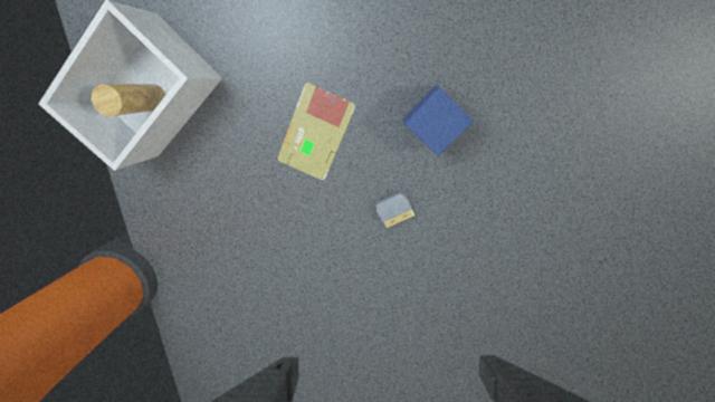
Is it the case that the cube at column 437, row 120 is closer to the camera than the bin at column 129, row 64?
Yes.
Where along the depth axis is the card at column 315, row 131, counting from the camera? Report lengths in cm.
36.8
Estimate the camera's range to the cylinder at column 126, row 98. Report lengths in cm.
31.2
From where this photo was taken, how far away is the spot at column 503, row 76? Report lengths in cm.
33.6
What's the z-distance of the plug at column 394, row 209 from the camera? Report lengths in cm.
37.7
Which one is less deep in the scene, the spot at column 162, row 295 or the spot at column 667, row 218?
spot at column 667, row 218
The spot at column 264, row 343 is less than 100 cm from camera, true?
Yes.
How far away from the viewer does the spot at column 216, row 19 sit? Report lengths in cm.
34.3
